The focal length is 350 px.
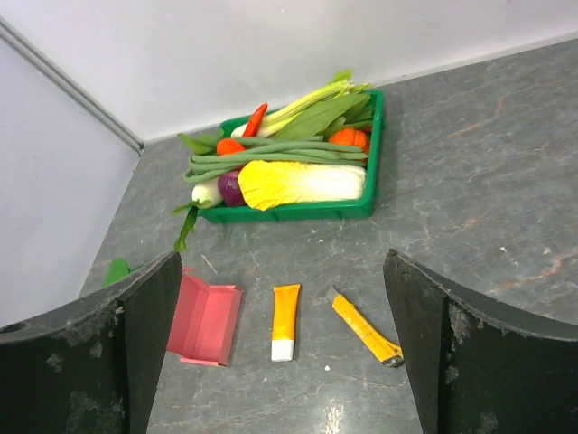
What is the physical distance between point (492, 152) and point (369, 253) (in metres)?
0.246

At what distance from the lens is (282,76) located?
2.579 feet

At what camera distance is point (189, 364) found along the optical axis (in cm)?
59.4

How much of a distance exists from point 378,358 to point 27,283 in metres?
0.789

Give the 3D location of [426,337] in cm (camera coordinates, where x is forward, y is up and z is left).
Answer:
(10.7, -3.7, -4.2)

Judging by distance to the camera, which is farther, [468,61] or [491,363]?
[468,61]

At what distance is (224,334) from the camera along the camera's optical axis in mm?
567

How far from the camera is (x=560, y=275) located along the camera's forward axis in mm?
424

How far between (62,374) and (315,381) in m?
0.471

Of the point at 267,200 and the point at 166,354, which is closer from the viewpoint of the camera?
the point at 267,200

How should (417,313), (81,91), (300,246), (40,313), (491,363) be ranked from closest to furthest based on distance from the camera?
(491,363), (417,313), (300,246), (40,313), (81,91)

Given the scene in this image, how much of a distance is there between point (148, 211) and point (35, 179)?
0.888 ft

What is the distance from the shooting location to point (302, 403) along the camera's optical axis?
48.3 centimetres

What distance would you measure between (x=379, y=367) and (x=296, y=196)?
0.278 meters

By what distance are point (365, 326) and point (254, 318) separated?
0.190 m

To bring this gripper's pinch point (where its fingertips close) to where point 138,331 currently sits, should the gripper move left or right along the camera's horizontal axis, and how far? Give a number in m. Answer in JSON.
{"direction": "left", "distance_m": 0.043}

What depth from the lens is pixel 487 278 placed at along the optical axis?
0.458 meters

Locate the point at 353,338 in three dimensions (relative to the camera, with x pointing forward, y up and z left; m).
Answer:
(0.496, -0.170, -0.093)

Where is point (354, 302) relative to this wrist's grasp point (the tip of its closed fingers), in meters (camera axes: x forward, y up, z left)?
(0.373, -0.107, -0.101)

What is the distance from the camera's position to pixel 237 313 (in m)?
0.599

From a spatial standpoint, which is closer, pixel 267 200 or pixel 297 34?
pixel 267 200

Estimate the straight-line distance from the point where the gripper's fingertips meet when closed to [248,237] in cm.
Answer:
53.3

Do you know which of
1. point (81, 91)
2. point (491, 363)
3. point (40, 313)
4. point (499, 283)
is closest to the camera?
point (491, 363)

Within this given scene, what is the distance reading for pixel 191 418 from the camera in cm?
54.4

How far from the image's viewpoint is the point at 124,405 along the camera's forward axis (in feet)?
0.315

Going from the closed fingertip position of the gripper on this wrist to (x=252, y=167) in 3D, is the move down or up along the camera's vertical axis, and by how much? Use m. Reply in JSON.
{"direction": "up", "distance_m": 0.099}

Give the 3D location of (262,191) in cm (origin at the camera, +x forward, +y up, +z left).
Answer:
(57.2, 4.2, 4.0)
